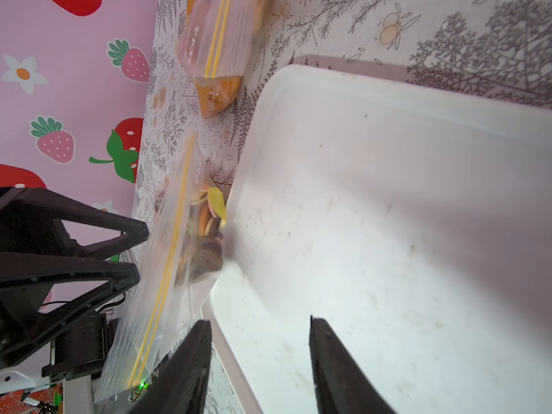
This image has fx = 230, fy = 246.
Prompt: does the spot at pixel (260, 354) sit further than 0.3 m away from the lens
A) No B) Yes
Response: A)

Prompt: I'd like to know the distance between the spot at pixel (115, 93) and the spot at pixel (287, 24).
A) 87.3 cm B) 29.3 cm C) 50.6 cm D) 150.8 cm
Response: C)

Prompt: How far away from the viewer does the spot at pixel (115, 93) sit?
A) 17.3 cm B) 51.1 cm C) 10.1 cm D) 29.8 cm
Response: B)

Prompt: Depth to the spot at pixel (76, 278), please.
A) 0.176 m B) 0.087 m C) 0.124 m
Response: C)

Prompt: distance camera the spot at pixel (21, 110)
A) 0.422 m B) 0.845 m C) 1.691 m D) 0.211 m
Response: A)

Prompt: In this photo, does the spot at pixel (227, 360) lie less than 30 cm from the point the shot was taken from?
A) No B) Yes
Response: B)

